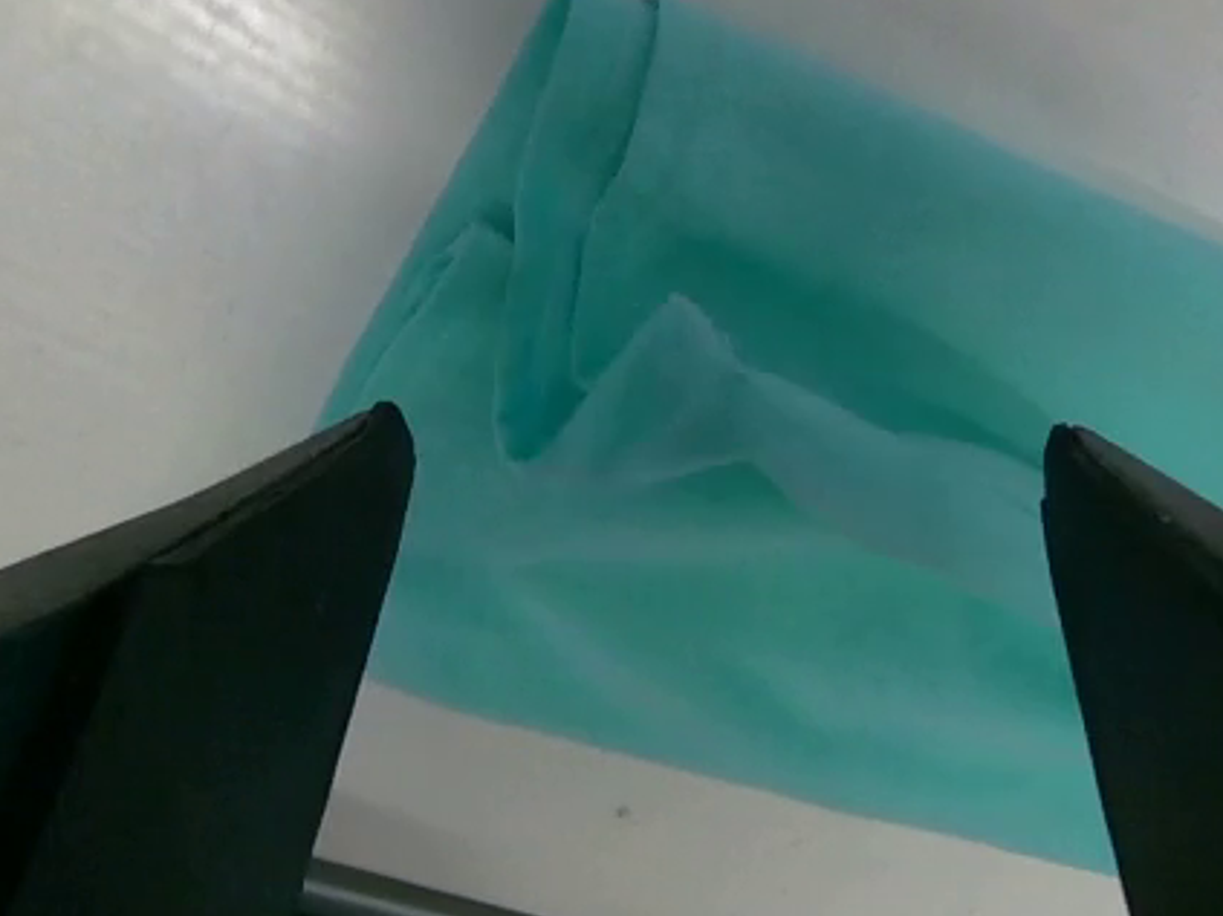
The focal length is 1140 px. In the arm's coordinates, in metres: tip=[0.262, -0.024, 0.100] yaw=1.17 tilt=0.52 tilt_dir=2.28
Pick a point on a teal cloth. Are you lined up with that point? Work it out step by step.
Teal cloth: pixel (730, 339)
Going straight down, the gripper lands at: (638, 229)
Error right in the picture ≈ 0.018 m
Error up in the picture ≈ -0.026 m
Picture right, in the arm's axes = (cos(yaw), sin(yaw)) = (cos(1.17), sin(1.17)) = (0.390, 0.921)
Picture up, in the arm's axes = (-sin(yaw), cos(yaw)) = (-0.921, 0.390)
Move = error right × picture right + error up × picture up = 0.018 × (0.390, 0.921) + (-0.026) × (-0.921, 0.390) = (0.031, 0.006) m
Target = tip + move = (0.262, -0.024) + (0.031, 0.006) = (0.293, -0.018) m
Distance to move = √(0.031² + 0.006²) = 0.032 m
Lined up (within 0.02 m)? 0.032 ≥ 0.02, so no
